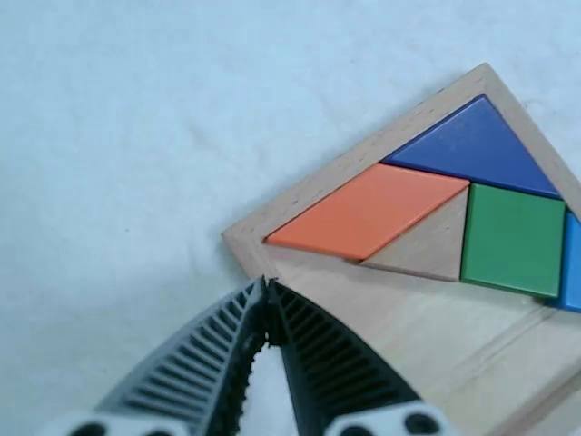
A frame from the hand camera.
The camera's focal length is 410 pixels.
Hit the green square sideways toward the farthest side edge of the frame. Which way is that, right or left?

left

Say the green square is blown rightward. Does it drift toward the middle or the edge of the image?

the edge

